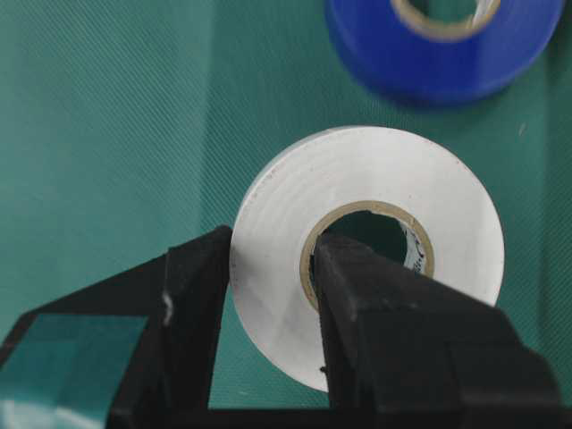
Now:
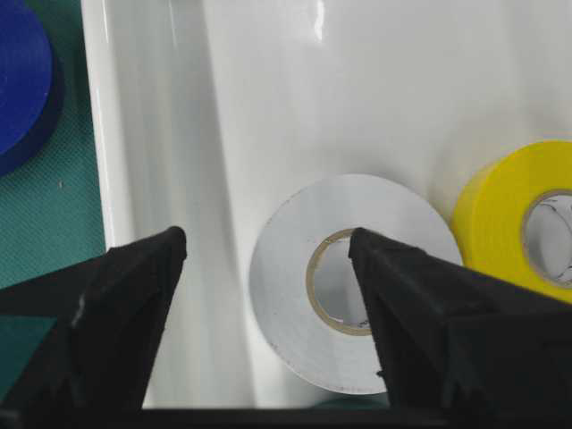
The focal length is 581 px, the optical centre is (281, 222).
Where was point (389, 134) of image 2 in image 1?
out of view
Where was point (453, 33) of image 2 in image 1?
out of view
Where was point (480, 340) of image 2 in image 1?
on the gripper
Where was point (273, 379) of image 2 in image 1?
out of view
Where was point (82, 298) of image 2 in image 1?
on the gripper
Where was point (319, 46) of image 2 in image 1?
out of view
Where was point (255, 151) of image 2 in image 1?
out of view
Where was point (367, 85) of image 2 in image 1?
out of view
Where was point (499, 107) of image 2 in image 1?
out of view
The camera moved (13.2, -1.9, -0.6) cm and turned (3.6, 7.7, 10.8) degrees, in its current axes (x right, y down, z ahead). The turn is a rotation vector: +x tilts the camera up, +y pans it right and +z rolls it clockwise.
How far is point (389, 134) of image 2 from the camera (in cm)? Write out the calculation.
In image 1: out of view, so can't triangulate
Depth by eye ≈ 23.3 cm
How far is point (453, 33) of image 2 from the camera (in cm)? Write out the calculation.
In image 1: out of view, so can't triangulate
Depth by eye ≈ 24.3 cm
